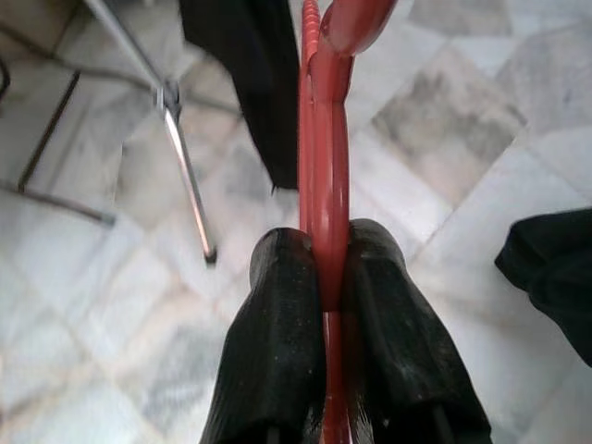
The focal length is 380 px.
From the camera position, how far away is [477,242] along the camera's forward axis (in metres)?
0.780

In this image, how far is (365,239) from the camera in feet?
0.267

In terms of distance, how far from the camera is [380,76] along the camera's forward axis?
3.374 ft

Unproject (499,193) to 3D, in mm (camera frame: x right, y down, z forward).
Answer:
(440, -59, 819)

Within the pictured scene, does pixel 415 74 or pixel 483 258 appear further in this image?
pixel 415 74

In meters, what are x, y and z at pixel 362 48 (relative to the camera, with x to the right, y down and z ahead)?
(0.012, -0.032, 0.070)

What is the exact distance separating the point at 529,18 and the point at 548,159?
45.7 centimetres

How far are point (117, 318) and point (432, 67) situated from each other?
3.342ft

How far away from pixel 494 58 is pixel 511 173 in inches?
13.94

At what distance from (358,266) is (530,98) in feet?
3.429

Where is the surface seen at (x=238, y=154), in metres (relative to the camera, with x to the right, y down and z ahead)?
(-0.164, -0.175, 0.996)

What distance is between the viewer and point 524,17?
1.023m

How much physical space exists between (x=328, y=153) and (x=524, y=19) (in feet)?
4.061

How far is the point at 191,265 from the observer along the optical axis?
2.886 feet

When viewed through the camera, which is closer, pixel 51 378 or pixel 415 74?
pixel 51 378

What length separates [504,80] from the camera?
943 millimetres

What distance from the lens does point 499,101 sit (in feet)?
3.009

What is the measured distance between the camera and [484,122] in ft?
2.953

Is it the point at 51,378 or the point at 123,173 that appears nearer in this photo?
the point at 51,378

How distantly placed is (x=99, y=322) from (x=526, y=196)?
1001 mm

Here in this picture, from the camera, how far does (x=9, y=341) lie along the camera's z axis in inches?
34.84
